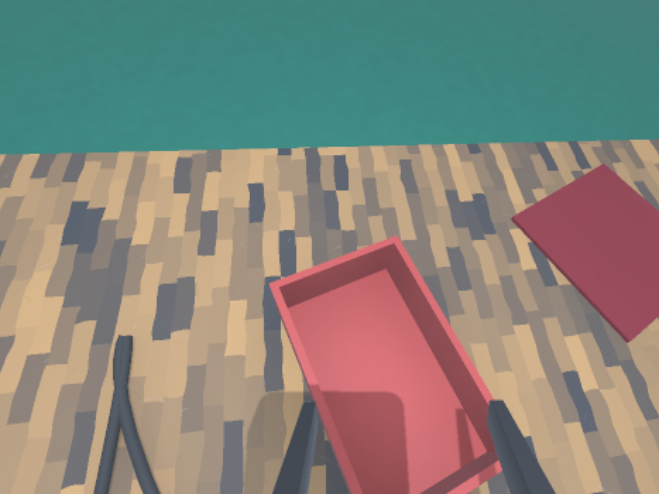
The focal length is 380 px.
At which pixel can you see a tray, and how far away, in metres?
(388,387), 0.187 metres

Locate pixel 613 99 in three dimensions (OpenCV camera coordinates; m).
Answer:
(1.239, -0.640, 1.513)

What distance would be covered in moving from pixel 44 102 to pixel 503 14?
78.50 inches

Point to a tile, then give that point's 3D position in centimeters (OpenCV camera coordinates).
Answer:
(615, 249), at (18.9, 0.2, 22.7)

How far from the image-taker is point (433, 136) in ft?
4.54

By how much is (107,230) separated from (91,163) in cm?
5.6

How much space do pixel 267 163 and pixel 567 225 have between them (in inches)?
8.14

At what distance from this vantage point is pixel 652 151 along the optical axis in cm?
27.4

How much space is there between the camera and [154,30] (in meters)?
1.65

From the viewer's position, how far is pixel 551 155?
0.27 m

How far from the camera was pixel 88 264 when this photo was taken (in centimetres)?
22.4

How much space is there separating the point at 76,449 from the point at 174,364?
0.162ft

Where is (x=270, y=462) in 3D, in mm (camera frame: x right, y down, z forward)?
(-25, 98, 174)

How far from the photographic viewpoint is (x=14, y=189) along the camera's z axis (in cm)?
24.9

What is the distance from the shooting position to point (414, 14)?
69.90 inches

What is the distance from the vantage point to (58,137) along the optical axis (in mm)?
1344
